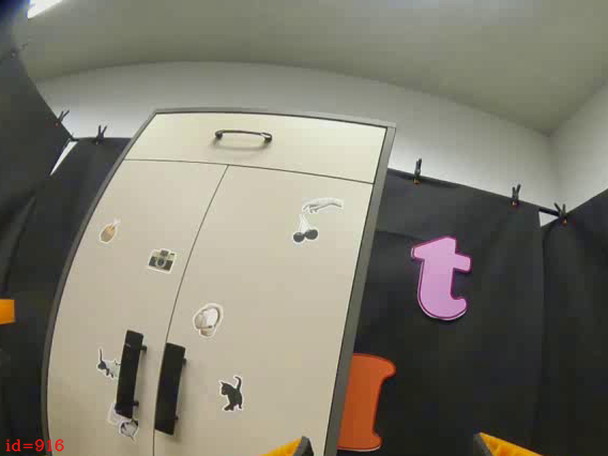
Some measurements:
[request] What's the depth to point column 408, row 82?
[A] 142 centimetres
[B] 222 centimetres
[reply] [B]
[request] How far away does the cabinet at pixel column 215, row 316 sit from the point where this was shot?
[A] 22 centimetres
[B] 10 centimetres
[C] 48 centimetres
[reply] [C]
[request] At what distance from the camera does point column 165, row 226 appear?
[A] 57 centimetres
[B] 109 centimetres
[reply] [A]
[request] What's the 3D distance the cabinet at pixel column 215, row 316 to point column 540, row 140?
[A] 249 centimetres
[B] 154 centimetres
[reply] [A]
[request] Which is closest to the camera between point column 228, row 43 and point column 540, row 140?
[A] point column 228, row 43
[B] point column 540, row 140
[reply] [B]
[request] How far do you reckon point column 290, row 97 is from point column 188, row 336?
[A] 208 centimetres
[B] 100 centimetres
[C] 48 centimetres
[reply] [A]
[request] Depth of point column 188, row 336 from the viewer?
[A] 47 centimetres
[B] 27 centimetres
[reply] [A]
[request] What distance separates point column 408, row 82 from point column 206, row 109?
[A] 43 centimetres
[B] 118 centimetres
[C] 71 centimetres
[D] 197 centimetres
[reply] [D]
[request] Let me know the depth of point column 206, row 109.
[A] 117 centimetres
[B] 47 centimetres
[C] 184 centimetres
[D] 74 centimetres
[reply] [D]
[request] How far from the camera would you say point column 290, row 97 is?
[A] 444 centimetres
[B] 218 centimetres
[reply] [B]
